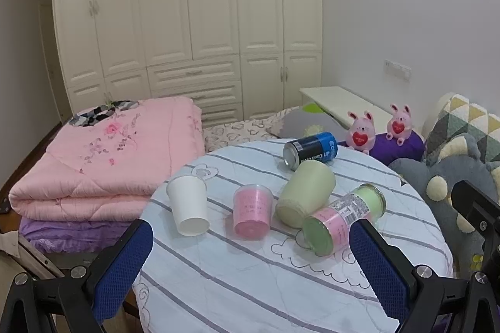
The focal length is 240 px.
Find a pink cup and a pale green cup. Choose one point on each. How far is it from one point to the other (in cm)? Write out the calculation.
Pink cup: at (251, 216), depth ≈ 33.7 cm
Pale green cup: at (304, 196), depth ≈ 35.9 cm
Difference in the image plane ≈ 8.6 cm
Depth difference = 35.9 - 33.7 = 2.2 cm
Straight-line distance = √(difference in the image plane² + depth difference²) = √(8.6² + 2.2²) = 8.9 cm
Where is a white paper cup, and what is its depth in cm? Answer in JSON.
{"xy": [187, 205], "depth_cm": 35.4}
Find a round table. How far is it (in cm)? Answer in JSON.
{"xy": [262, 316], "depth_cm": 24.4}
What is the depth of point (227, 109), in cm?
210.9
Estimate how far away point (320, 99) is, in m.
1.614
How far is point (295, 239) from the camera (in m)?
0.351
